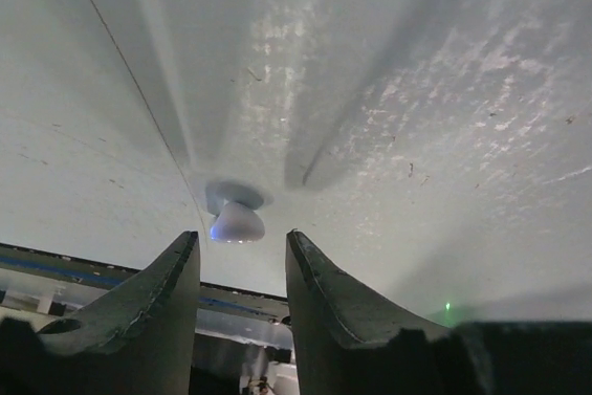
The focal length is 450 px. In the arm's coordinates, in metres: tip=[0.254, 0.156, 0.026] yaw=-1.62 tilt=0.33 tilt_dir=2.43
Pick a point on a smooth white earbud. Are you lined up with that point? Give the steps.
Smooth white earbud: pixel (236, 221)
Where the gripper would land: (246, 221)
Gap right in the picture ~ -0.004 m
Gap up in the picture ~ -0.002 m
Picture right, in the arm's axes = (cos(yaw), sin(yaw)) = (cos(-1.62), sin(-1.62)) = (-0.049, -0.999)
Picture up, in the arm's axes = (-sin(yaw), cos(yaw)) = (0.999, -0.049)
Move = gap right * picture right + gap up * picture up = -0.004 * (-0.049, -0.999) + (-0.002) * (0.999, -0.049) = (-0.002, 0.004) m
Target = tip + move = (0.254, 0.156) + (-0.002, 0.004) = (0.252, 0.160) m
Distance to move = sqrt((-0.002)**2 + 0.004**2) = 0.004 m
Lined up (within 0.02 m)? 0.004 < 0.02, so yes
